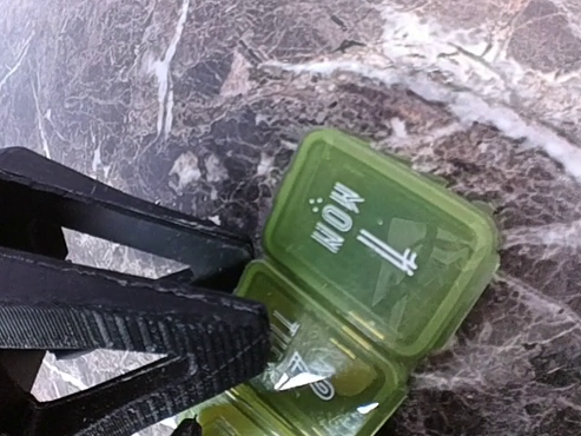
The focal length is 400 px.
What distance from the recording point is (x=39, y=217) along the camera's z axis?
9.1cm

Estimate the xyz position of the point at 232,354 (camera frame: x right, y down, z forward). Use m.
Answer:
(-0.011, 0.026, 0.073)

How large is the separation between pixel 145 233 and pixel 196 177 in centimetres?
3.8

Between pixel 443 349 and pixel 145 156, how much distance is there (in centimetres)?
12.1

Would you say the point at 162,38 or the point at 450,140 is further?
the point at 162,38

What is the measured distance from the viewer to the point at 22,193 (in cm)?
8.7

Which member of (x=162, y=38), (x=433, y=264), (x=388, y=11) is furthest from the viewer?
(x=162, y=38)

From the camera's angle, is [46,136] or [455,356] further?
[46,136]

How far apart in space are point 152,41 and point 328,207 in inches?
4.43

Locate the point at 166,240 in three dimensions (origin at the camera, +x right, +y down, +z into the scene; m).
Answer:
(-0.031, 0.006, 0.097)

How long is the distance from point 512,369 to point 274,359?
0.052m

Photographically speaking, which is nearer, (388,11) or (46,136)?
(388,11)

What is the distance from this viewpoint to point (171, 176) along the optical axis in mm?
136

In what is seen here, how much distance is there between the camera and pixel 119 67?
0.158 m

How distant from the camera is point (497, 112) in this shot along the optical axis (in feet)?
0.244

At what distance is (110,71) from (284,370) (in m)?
0.152

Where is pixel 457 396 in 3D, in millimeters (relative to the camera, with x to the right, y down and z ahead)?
(38, 40, 80)

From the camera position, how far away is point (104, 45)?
16.7cm

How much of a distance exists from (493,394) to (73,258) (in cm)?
19.7

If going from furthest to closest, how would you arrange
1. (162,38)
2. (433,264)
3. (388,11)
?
(162,38) > (388,11) > (433,264)

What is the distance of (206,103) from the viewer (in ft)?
0.409

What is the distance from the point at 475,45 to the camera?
76 mm

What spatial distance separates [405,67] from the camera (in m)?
0.086
